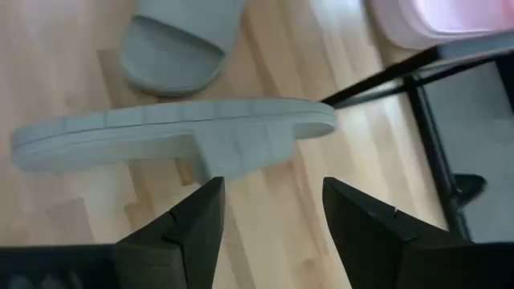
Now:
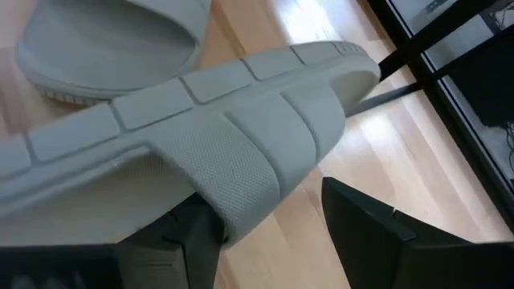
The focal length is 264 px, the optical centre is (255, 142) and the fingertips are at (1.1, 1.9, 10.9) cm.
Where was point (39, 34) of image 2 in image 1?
[130, 46]
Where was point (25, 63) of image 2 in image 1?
[123, 66]
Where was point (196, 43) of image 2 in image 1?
[223, 55]
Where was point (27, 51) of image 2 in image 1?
[125, 59]
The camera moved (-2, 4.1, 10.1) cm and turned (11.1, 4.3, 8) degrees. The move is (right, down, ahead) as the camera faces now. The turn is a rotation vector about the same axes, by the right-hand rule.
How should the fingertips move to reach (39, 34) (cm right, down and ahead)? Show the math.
Match in image 1: (130, 46)
Lens distortion: small
Corrected for the turn = (130, 46) rotated by (-11.1, -4.3, -8) degrees = (102, 117)
Parallax in y = 117 − 34 = 83 px
Pixels from centre = 117 − 142 = -25 px
Depth = (focal length × move down − pixels from centre × move ahead) / parallax = (264 × 4.1 − (-25) × 10.1) / 83 = (1082.4 − (-252.5)) / 83 = 1334.9 / 83 = 16.1 cm
Right of the camera ≈ -13.4 cm
Down from the camera ≈ -6.7 cm
From the fingertips = (right, down, depth) − fingertips = (-13.4, -6.7, 16.1) − (1.1, 1.9, 10.9) = (-14.5, -8.6, 5.2) cm
Between the fingers? no
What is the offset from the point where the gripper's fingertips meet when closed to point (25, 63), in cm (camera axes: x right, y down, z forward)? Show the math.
Match in image 1: (123, 66)
Lens distortion: small
Corrected for the turn = (123, 66) rotated by (-11.1, -4.3, -8) degrees = (96, 137)
Parallax in y = 137 − 63 = 74 px
Pixels from centre = 137 − 142 = -5 px
Depth = (focal length × move down − pixels from centre × move ahead) / parallax = (264 × 4.1 − (-5) × 10.1) / 74 = (1082.4 − (-50.5)) / 74 = 1132.9 / 74 = 15.3 cm
Right of the camera ≈ -13.6 cm
Down from the camera ≈ -4.7 cm
From the fingertips = (right, down, depth) − fingertips = (-13.6, -4.7, 15.3) − (1.1, 1.9, 10.9) = (-14.7, -6.6, 4.4) cm
Between the fingers? no
